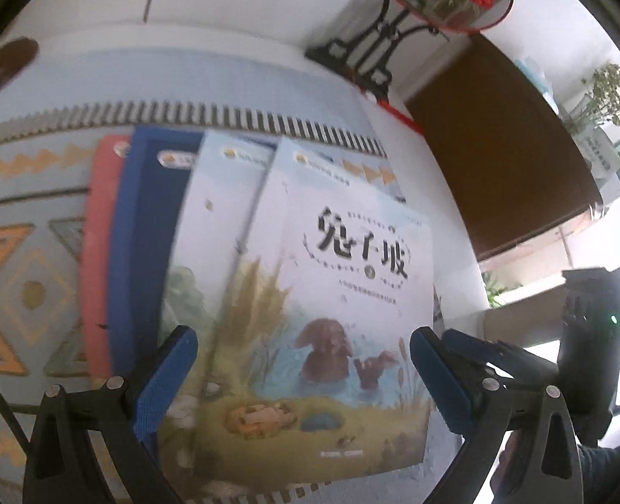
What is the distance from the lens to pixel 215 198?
0.147 meters

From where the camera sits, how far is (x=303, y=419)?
123mm

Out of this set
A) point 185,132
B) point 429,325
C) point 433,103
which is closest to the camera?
point 185,132

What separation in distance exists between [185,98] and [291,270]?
0.175 m

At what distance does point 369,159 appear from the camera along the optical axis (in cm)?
27.0

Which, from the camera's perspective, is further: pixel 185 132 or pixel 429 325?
pixel 429 325

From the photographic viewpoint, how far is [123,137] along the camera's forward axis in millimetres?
135

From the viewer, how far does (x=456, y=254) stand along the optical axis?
30.8cm

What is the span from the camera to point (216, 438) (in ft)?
0.322

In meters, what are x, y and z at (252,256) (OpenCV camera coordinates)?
(-0.033, 0.003, 0.145)

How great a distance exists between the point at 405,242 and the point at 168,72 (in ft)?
0.913

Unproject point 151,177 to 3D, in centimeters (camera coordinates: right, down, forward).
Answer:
(-9.9, -4.7, 13.5)

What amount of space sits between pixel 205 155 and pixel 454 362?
17.7cm

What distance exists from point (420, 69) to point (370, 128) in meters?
0.261

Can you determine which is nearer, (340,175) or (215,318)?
(215,318)

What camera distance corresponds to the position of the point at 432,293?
216 millimetres

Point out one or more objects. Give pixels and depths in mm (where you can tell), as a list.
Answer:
- light blue book (220,226): 143 mm
- patterned rug (18,268)
- brown desk (494,163): 323 mm
- black fan stand (368,49): 297 mm
- dark blue book (145,247): 121 mm
- red book (98,247): 109 mm

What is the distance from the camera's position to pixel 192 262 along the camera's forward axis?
0.419 feet
